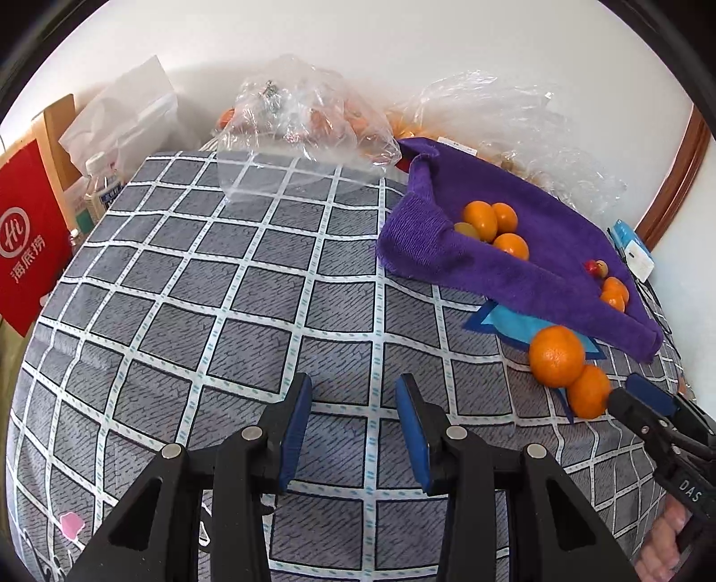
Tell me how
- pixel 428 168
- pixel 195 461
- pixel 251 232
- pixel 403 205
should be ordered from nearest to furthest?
1. pixel 195 461
2. pixel 403 205
3. pixel 251 232
4. pixel 428 168

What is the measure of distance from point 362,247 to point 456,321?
7.9 cm

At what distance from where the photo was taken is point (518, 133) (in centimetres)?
31.6

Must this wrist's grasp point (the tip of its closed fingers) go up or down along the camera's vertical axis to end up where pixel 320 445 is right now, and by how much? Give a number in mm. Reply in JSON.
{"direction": "down", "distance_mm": 24}

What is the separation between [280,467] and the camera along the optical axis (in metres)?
0.066

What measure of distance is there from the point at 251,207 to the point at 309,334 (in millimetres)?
121

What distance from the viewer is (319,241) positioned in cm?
18.6

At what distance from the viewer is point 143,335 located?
0.115m

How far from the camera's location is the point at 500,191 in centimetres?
29.1

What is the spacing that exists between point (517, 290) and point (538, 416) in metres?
0.088

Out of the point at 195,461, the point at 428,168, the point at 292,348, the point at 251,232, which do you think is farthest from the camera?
the point at 428,168

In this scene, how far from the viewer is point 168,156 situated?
0.667 ft

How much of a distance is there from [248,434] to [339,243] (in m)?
0.143

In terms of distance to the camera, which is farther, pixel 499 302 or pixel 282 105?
pixel 282 105

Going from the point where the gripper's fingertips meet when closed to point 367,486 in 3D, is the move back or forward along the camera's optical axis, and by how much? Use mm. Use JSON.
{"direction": "back", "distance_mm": 30}

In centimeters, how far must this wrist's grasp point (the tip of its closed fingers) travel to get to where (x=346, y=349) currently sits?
1.7

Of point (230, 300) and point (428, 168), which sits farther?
point (428, 168)

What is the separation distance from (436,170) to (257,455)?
0.885 ft

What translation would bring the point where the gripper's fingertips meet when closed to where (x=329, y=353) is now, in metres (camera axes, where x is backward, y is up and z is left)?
(-0.005, 0.014, 0.012)

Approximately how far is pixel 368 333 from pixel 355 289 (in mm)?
31

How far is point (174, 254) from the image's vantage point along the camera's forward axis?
15.4 centimetres

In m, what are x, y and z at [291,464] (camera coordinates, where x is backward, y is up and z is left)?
(-0.073, -0.046, 0.019)

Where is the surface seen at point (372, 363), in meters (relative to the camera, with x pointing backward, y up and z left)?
(-0.134, -0.026, -0.010)

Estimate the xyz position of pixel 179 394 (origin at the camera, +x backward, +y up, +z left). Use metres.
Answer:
(-0.106, -0.039, 0.081)

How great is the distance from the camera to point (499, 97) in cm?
27.5

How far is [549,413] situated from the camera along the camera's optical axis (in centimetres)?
13.6
